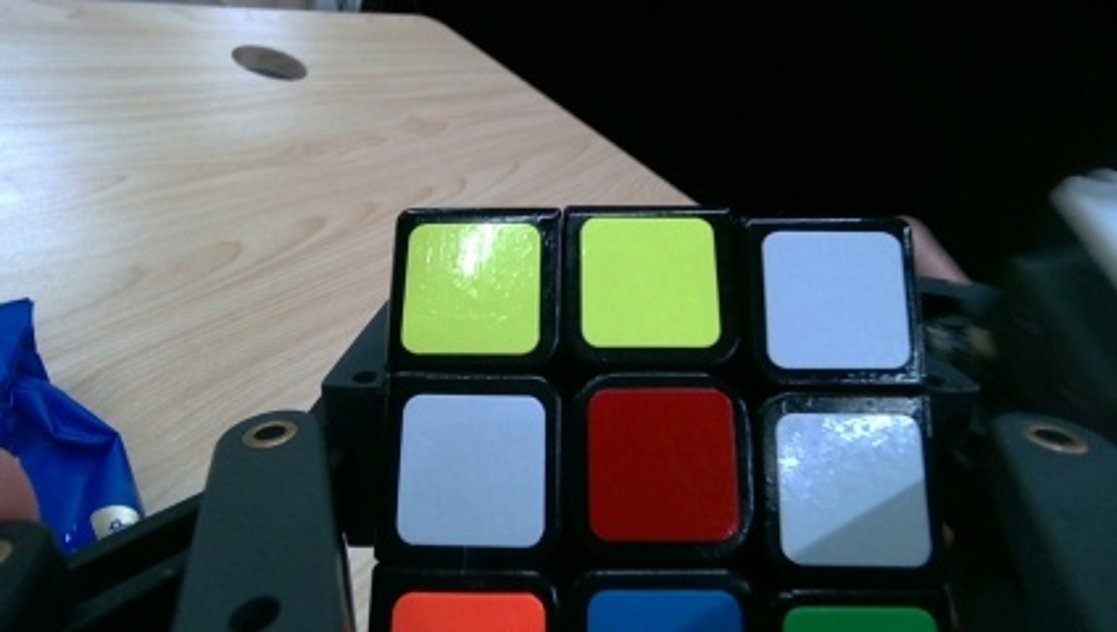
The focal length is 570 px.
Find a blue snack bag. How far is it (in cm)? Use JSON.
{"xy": [54, 448], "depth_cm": 15.4}
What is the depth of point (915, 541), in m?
0.067
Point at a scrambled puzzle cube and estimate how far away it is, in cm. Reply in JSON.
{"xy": [659, 396], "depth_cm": 7.1}
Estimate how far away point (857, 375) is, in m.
0.070
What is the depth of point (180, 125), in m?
0.320
